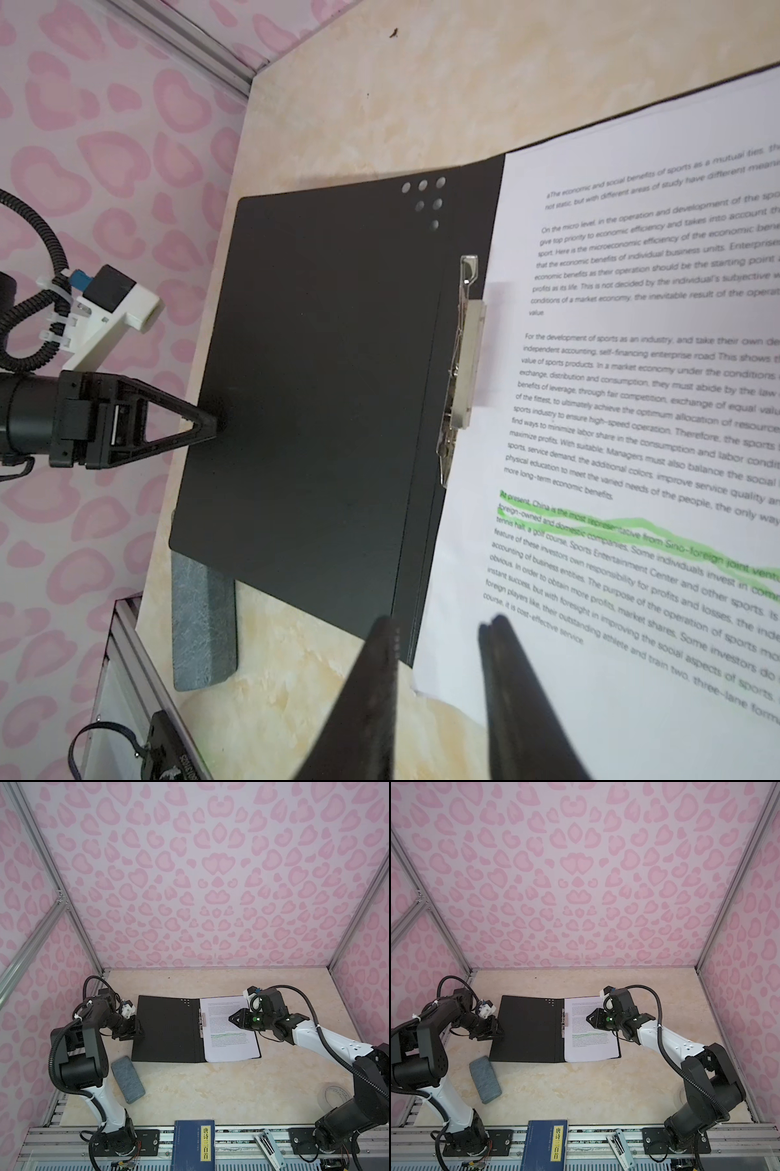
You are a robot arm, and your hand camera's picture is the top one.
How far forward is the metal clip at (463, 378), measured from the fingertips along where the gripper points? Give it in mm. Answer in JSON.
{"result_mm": 182}
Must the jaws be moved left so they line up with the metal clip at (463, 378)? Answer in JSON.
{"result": false}
